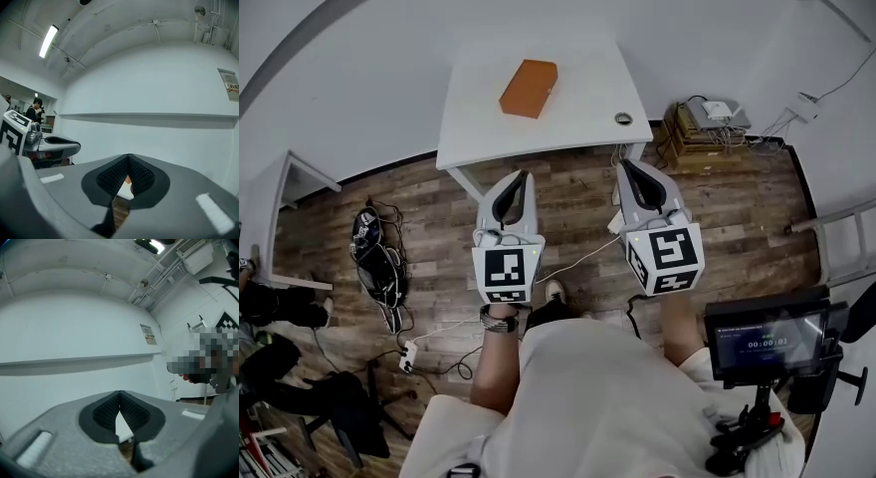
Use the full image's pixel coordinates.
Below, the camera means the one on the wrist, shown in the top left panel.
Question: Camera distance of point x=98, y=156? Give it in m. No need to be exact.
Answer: 1.4 metres.

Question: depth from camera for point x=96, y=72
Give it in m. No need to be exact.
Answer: 1.8 metres.

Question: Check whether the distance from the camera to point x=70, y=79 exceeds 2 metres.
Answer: Yes.

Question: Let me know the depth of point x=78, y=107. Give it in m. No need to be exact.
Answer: 1.8 metres.

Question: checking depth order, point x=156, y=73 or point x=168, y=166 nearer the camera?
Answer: Point x=168, y=166.

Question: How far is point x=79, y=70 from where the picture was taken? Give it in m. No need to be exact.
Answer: 2.5 metres.

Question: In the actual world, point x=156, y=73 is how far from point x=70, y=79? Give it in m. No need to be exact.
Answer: 4.0 metres.

